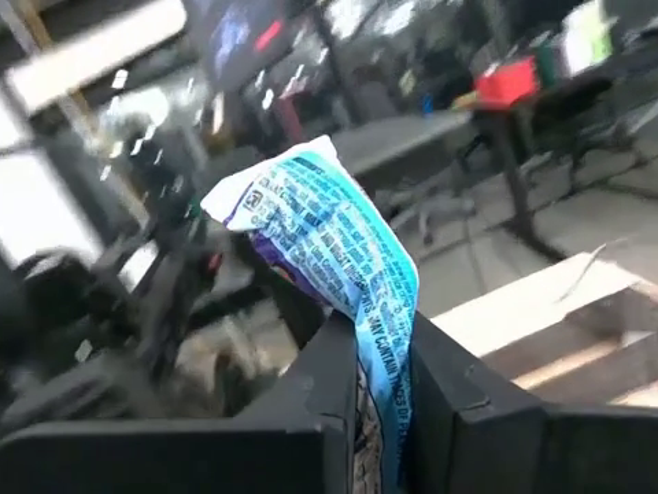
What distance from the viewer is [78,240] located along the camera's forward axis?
3.174 metres

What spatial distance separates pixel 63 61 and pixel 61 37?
0.137 meters

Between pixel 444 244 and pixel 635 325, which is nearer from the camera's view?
pixel 635 325

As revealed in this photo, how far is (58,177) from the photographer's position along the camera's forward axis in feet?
10.185

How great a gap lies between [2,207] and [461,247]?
290.8 cm

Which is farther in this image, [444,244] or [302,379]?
[444,244]

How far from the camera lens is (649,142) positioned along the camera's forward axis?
9.767 ft

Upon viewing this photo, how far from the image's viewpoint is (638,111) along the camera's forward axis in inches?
126.82

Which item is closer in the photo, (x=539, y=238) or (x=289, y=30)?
(x=289, y=30)

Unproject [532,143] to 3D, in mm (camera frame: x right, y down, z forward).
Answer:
(1468, -746, 3191)

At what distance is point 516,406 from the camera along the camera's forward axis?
5.8 centimetres

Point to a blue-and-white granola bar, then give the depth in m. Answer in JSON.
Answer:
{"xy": [324, 232], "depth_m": 0.091}

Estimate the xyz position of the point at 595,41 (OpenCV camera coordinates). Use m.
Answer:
(1.091, -0.839, 1.806)

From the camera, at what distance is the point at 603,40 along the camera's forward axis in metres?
1.810

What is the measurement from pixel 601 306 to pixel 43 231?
3424 millimetres

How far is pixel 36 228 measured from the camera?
2962mm

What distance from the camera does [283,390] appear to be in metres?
0.064

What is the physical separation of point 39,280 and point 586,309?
397 mm
